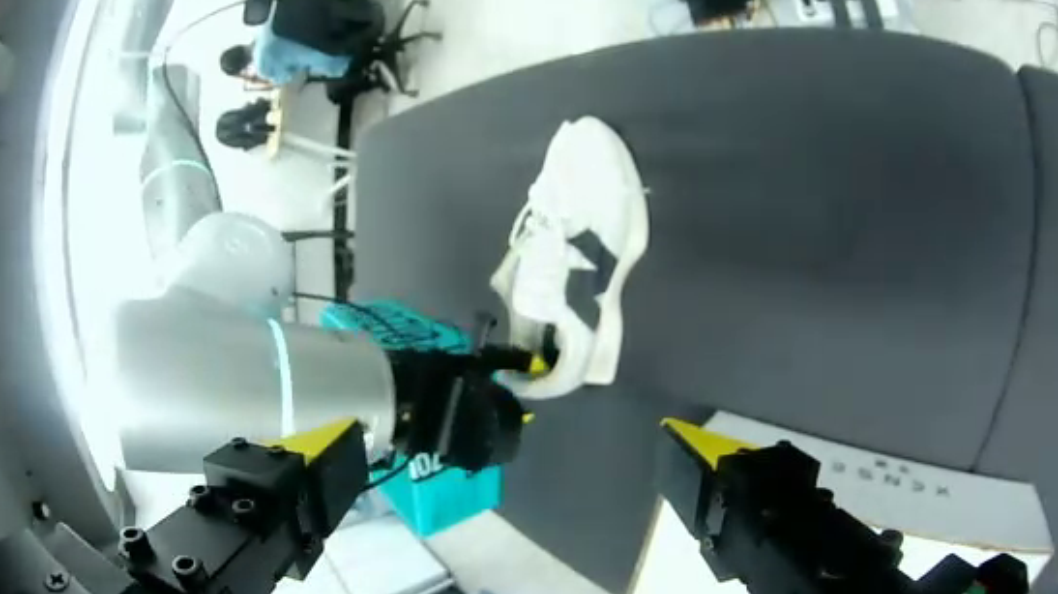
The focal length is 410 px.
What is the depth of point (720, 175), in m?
0.327
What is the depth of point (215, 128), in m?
2.294
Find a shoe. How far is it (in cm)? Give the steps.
Pixel: (579, 237)
Edges: (536, 398), (603, 123)
Size in pixels = sqrt((603 - 536)^2 + (398 - 123)^2) = 283 px
Real size: about 28.4 cm
Depth = focal length * real size / size in pixels = 410 * 28.4 / 283 = 41.1 cm
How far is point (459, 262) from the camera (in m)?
0.640
